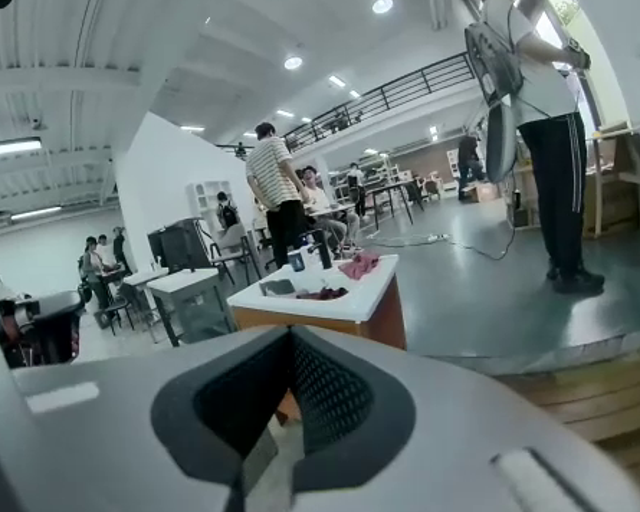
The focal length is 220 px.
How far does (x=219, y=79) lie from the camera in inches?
206.10

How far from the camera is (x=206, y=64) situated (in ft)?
14.172

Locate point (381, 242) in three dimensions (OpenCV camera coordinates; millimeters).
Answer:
(885, -183, 3096)

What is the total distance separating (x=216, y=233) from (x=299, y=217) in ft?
9.937

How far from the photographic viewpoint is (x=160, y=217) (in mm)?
3221

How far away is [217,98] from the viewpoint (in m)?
6.039

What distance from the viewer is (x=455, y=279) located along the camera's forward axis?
1.550 meters

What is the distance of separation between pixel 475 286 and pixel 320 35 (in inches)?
288.69

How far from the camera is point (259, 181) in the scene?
1891 mm

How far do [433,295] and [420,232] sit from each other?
1795mm

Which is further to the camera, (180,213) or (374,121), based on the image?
(374,121)

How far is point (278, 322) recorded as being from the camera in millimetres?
749

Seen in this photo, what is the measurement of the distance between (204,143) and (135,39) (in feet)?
11.868

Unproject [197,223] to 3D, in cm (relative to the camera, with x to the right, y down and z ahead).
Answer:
(-182.1, -44.4, 291.1)

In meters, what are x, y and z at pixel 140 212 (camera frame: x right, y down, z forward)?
(-2.659, -0.566, 2.546)

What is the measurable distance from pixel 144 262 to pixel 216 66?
6253 mm

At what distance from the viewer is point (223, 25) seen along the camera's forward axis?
3200 mm

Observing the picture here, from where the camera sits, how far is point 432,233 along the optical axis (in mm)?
2779

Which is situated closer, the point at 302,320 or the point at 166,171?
the point at 302,320

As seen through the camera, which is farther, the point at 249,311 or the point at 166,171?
the point at 166,171

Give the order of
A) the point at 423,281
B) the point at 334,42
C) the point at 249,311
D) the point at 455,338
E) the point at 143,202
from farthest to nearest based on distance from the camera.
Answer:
the point at 334,42, the point at 143,202, the point at 423,281, the point at 455,338, the point at 249,311

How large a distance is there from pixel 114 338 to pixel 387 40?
9.049m

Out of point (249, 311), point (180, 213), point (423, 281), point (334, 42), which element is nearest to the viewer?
point (249, 311)
